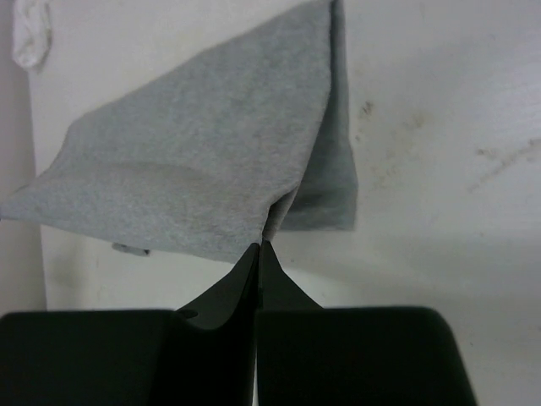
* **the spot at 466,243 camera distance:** 0.17 metres.
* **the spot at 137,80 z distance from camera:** 0.38 metres.
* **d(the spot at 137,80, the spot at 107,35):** 0.11 metres.
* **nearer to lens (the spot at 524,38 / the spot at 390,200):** The spot at 524,38.
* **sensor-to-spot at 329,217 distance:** 0.22 metres.
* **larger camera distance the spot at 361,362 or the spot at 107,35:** The spot at 107,35.
